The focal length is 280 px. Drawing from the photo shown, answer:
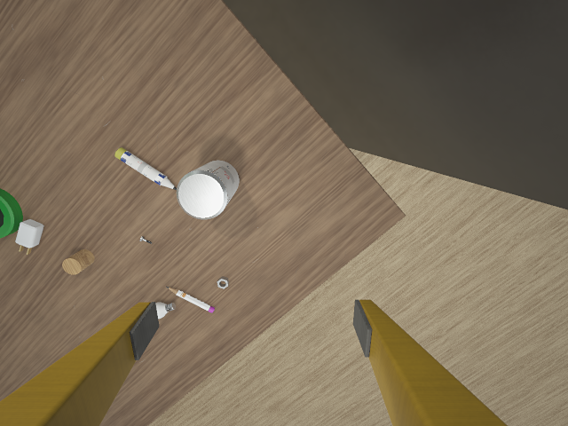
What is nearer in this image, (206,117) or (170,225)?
(206,117)

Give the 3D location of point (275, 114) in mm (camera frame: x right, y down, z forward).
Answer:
(-14, -159, 447)

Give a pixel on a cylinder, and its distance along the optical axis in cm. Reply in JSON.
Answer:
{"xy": [78, 262], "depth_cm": 47.6}

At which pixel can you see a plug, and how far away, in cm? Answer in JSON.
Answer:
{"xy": [29, 234], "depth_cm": 47.5}

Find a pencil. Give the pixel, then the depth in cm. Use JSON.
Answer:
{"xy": [192, 299], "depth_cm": 53.3}

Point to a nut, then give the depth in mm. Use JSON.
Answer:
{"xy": [224, 280], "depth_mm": 521}

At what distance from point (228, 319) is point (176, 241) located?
190 mm

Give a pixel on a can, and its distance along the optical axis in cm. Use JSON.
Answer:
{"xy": [208, 189], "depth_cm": 35.7}

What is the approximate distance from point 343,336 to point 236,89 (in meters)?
1.65

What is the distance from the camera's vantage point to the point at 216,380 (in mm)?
1787

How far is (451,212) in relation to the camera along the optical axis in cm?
148.8

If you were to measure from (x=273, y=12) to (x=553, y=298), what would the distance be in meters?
2.15

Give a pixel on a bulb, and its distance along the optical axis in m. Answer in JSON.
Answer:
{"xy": [164, 309], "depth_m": 0.523}

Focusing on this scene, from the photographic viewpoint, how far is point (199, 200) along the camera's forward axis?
1.183 feet

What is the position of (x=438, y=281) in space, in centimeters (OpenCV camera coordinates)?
(89.3, 39.7, 160.9)

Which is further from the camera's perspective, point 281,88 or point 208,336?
point 208,336

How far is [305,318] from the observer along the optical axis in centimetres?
166.3

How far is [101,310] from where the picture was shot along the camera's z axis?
546 millimetres

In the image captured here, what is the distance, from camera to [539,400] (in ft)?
6.21

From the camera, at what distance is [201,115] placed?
1.462 feet

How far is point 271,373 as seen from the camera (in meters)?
1.78

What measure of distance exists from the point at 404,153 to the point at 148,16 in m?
0.55

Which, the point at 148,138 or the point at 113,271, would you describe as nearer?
the point at 148,138
